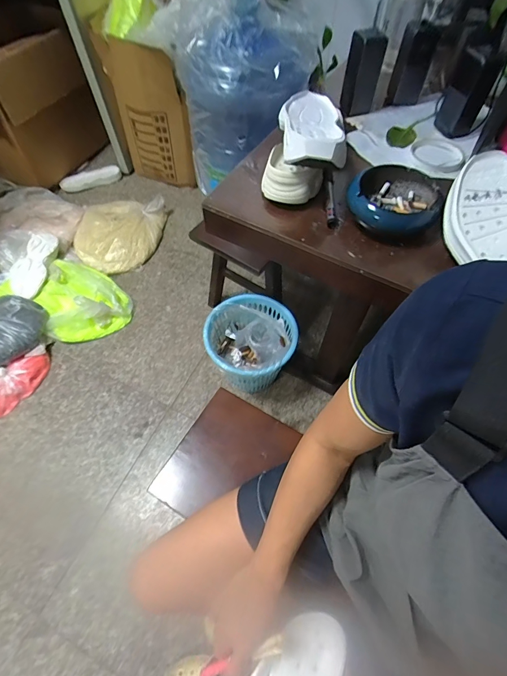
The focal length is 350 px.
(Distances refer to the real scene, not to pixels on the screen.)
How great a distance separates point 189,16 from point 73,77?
0.99 m

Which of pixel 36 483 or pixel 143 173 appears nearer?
pixel 36 483

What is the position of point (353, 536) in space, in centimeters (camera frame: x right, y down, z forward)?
(12.4, 24.5, 43.7)

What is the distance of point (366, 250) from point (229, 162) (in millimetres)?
428

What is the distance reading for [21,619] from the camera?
0.85 meters

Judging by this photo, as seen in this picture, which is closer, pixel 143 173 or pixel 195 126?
pixel 195 126

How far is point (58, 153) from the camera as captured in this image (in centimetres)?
149.9

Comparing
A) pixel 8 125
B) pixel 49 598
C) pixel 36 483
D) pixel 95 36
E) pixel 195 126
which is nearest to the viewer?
pixel 195 126

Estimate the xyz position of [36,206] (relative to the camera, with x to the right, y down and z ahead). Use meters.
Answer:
(-0.862, -0.521, 1.406)

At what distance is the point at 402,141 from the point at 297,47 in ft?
0.90

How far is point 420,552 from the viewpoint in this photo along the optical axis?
0.41 meters

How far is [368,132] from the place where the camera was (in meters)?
0.70

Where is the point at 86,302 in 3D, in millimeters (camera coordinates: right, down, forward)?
(-567, -122, 1204)

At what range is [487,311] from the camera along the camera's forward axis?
0.21 m

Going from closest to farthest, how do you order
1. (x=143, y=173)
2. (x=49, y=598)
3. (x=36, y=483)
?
(x=49, y=598) → (x=36, y=483) → (x=143, y=173)

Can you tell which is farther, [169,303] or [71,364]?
[169,303]

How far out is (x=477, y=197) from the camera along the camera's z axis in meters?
0.49

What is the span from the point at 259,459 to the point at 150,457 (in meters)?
0.52

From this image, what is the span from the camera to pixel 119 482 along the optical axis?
3.339 ft

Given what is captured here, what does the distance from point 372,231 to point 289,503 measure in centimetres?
40.3

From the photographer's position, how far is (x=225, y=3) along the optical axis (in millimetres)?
628

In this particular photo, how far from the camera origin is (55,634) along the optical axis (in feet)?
2.73

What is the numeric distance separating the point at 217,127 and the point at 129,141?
36.91 inches
